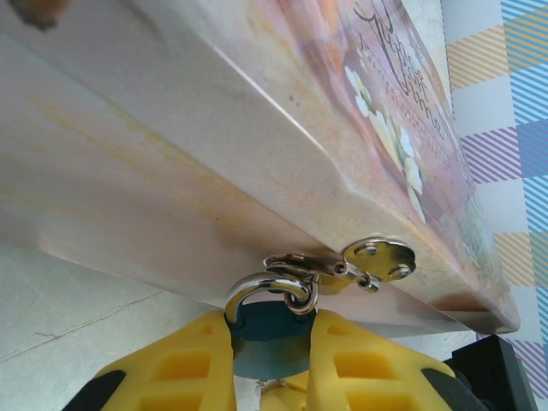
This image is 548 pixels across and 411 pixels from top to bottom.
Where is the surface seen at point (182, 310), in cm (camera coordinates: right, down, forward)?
(-4.3, 5.2, 16.7)

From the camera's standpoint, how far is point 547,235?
0.521m

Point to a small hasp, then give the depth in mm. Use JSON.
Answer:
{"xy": [381, 259], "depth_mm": 70}

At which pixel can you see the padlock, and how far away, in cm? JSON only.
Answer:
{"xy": [267, 334], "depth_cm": 8.5}

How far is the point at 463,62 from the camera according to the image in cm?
60.3

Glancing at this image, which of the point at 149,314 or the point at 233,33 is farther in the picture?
the point at 149,314

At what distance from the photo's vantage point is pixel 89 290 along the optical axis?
0.137 metres

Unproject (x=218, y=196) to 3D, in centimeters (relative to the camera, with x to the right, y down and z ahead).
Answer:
(-0.9, -0.2, 6.2)

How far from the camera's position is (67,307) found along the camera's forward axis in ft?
0.429

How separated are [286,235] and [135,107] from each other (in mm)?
39

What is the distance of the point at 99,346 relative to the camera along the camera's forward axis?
0.138 meters

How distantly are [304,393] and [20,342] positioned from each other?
102mm

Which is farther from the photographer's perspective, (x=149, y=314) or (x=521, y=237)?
(x=521, y=237)

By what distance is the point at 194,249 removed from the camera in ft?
0.277

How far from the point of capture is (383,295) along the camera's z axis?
0.111m

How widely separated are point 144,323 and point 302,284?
0.337 ft

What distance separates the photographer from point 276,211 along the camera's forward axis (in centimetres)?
6.0

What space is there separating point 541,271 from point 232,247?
633mm

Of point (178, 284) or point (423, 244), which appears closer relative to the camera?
point (423, 244)
